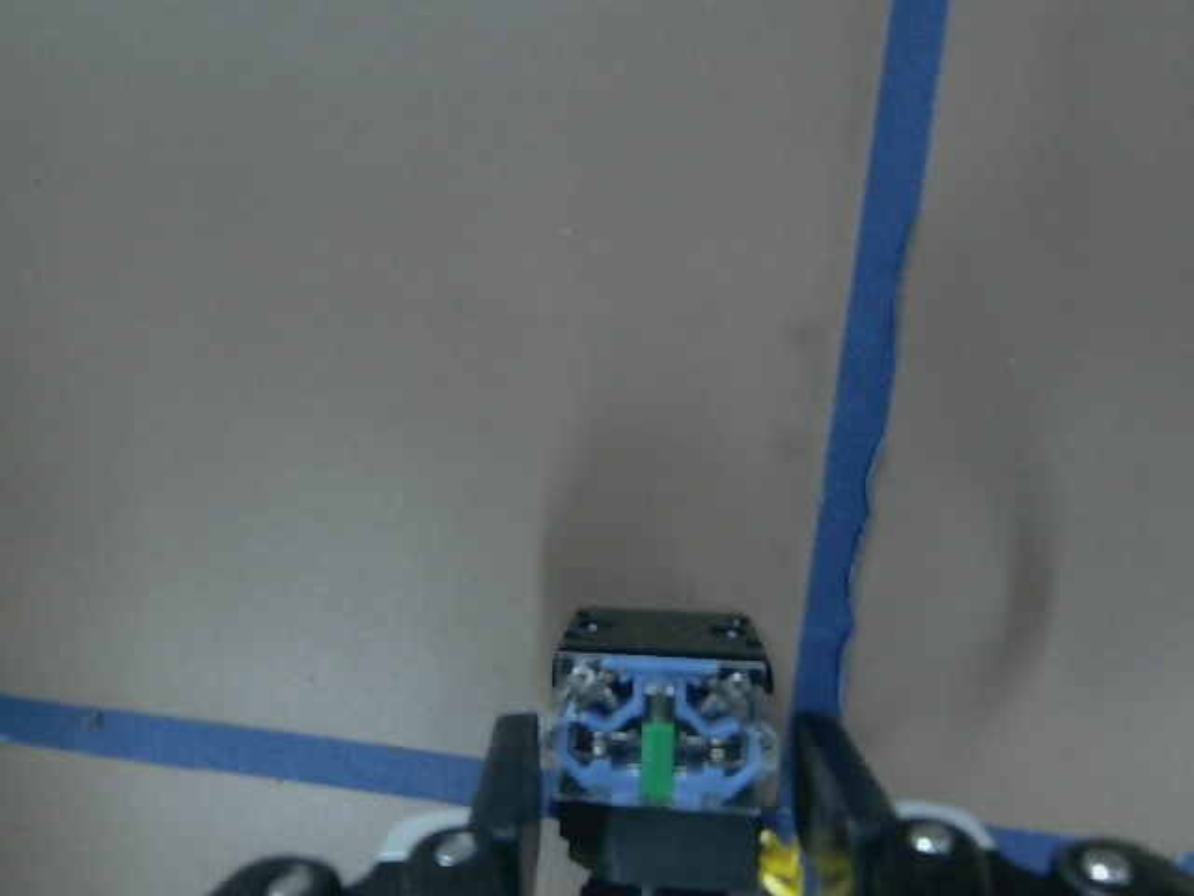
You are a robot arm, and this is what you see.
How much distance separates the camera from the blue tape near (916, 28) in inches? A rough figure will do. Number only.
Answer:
6
